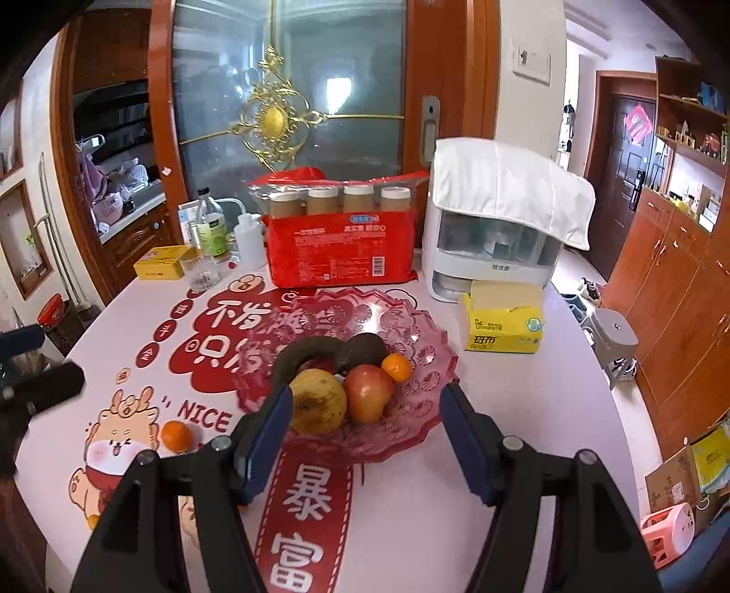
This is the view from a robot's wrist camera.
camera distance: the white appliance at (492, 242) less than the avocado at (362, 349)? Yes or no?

no

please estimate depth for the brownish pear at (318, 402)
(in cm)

26

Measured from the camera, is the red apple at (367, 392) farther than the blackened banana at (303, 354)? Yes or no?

no

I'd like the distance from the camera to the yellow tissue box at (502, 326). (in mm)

390

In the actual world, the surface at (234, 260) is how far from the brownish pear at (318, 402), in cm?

51

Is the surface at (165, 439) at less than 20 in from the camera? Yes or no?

yes

